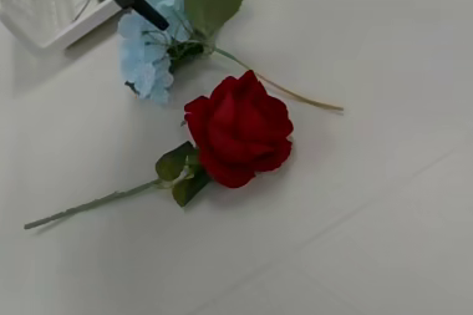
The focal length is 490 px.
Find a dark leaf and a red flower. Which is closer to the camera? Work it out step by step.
Dark leaf: pixel (168, 167), depth ~ 45.3 cm
Red flower: pixel (238, 131), depth ~ 40.6 cm
Depths: 40.6 < 45.3
Closer: red flower
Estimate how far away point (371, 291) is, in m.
0.328
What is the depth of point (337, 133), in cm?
41.9
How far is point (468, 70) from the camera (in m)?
0.394
